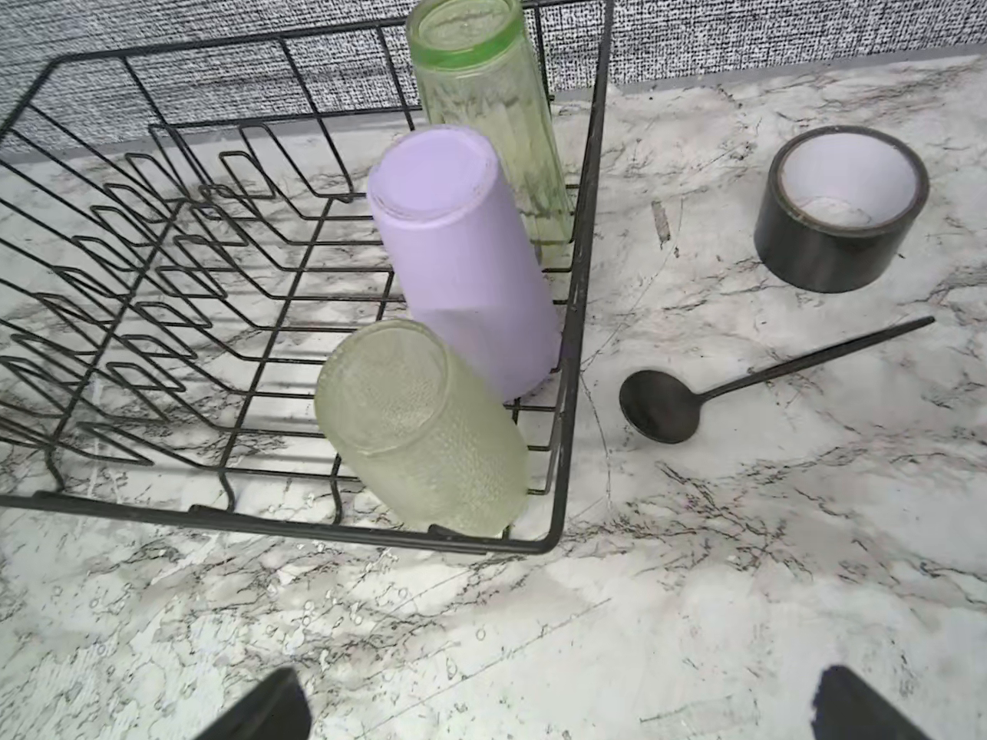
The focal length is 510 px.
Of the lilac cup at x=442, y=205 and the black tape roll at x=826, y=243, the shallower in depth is the lilac cup.
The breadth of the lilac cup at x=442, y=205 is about 6 centimeters.
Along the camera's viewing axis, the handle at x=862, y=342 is 33 centimeters out.
